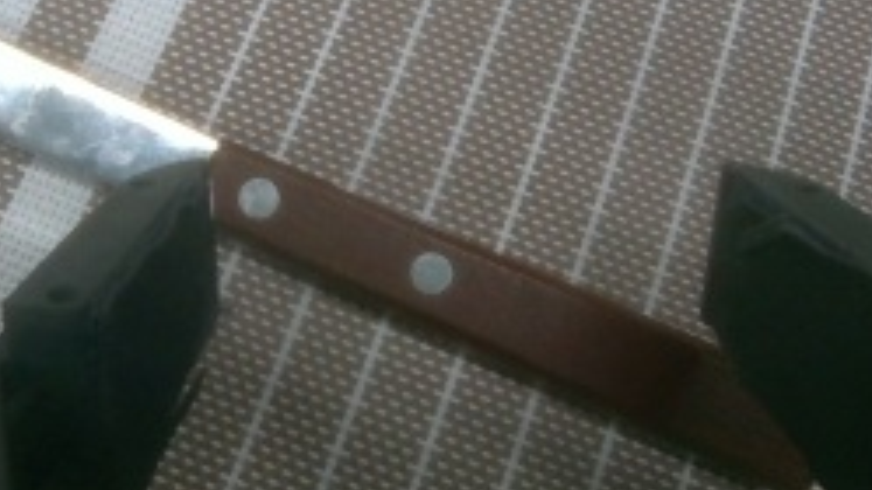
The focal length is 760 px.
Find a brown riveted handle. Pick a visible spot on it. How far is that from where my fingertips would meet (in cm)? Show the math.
Where the fingertips would meet: at (451, 201), depth ~ 11.2 cm
Brown riveted handle: at (611, 355), depth ~ 11.2 cm
Forward = object depth - fingertip depth = 11.2 - 11.2 = 0.0 cm
Right of the fingertips ~ 2.4 cm
Down from the fingertips ~ 2.3 cm
Total distance = sqrt(forward**2 + right**2 + down**2) = sqrt(0.0**2 + 2.4**2 + 2.3**2) = 3.3 cm
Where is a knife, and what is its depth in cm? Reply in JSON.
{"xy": [555, 330], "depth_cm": 11.2}
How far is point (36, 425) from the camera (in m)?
0.07
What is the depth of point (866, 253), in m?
0.07
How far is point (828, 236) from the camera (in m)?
0.07
